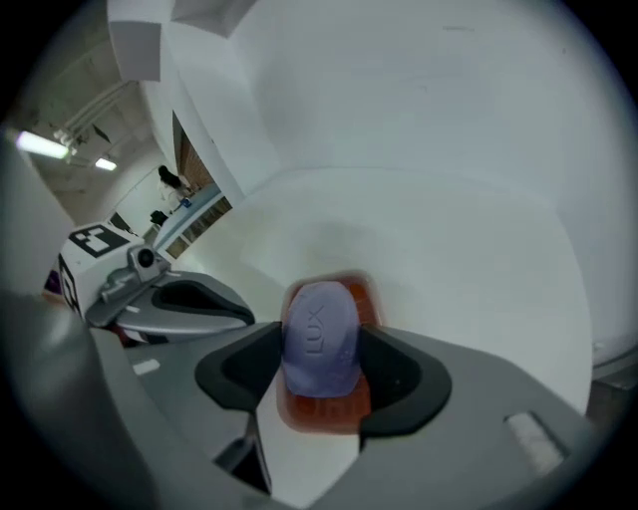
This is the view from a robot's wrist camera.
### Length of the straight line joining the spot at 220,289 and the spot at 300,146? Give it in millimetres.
461

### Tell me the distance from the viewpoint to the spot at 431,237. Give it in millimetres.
166

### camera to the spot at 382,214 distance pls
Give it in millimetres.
220

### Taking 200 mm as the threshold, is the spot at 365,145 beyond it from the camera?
yes

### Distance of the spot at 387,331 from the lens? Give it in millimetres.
71

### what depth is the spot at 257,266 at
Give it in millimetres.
229

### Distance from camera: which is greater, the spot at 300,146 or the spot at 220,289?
spot at 300,146

